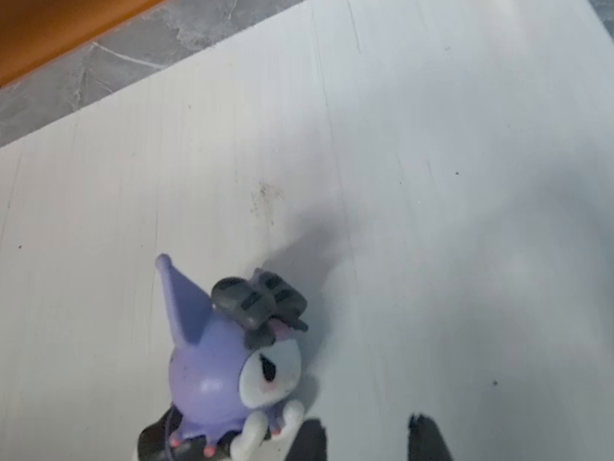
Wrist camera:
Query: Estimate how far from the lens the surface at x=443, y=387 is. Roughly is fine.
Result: 14 cm
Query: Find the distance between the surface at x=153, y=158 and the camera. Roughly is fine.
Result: 23 cm
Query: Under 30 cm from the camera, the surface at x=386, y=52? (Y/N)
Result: Y
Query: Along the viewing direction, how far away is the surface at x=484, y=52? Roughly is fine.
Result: 17 cm
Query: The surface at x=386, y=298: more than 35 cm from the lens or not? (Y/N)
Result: N
